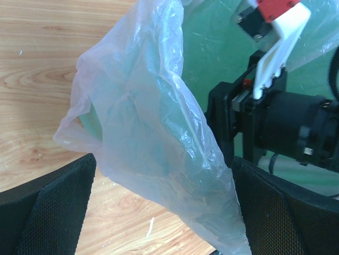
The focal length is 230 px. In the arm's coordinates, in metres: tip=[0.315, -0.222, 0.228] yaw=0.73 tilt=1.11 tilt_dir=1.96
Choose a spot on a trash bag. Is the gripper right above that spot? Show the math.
Trash bag: at (146, 122)
Going straight down, the gripper lands at: (161, 158)
Gap right in the picture ≈ -0.010 m
Gap up in the picture ≈ 0.023 m
Picture right, in the arm's axes = (cos(yaw), sin(yaw)) = (cos(0.73), sin(0.73)) = (0.745, 0.667)
Picture up, in the arm's axes = (-sin(yaw), cos(yaw)) = (-0.667, 0.745)
Move = gap right · picture right + gap up · picture up = -0.010 · (0.745, 0.667) + 0.023 · (-0.667, 0.745) = (-0.023, 0.010) m
New position = tip + move = (0.315, -0.222) + (-0.023, 0.010) = (0.292, -0.212) m
Distance to move = √((-0.023)² + 0.010²) = 0.025 m
Lined up (within 0.02 m)? 0.025 ≥ 0.02, so no
